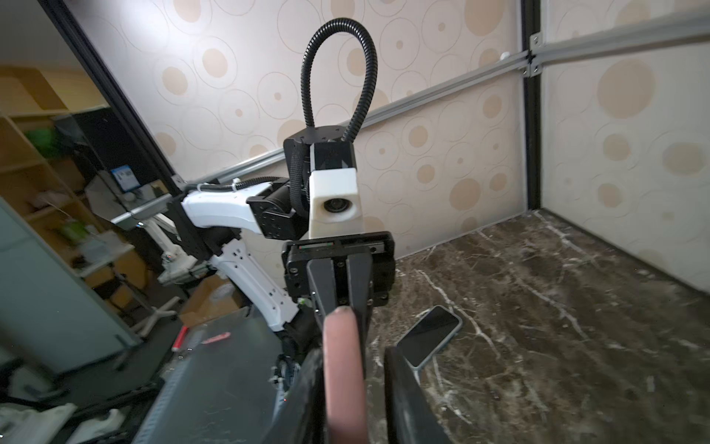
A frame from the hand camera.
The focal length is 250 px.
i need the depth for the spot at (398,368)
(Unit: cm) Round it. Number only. 8
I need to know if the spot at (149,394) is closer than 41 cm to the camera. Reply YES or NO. NO.
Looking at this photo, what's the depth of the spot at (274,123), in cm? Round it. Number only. 68
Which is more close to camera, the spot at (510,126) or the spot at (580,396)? spot at (580,396)
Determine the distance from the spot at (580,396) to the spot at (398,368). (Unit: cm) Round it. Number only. 51
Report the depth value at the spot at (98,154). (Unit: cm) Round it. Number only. 71
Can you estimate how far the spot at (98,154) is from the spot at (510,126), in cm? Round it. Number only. 120
